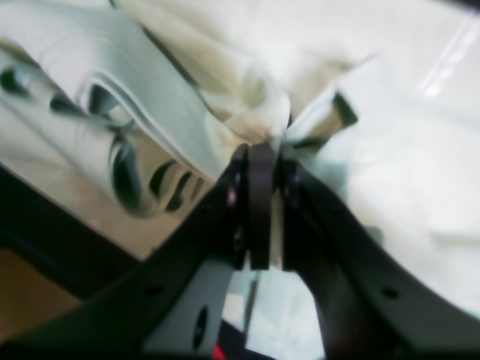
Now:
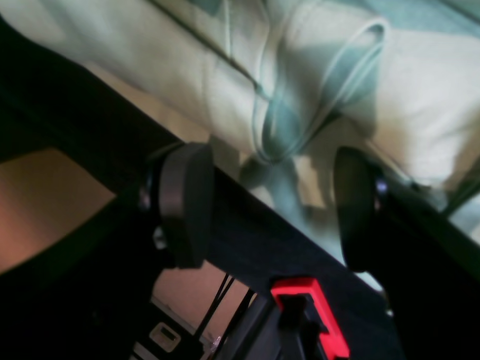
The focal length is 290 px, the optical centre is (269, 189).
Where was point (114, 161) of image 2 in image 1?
[55, 254]
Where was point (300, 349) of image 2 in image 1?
out of view
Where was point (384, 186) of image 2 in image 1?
on the gripper
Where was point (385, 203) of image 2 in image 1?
on the gripper
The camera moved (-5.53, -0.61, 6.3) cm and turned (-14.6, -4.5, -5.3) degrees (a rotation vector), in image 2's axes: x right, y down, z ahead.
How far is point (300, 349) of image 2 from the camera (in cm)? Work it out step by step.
In image 1: out of view, so can't triangulate
Estimated depth ≈ 14.9 cm
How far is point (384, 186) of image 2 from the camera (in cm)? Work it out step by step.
In image 1: it moves with the camera, so can't triangulate
Estimated depth ≈ 8.2 cm
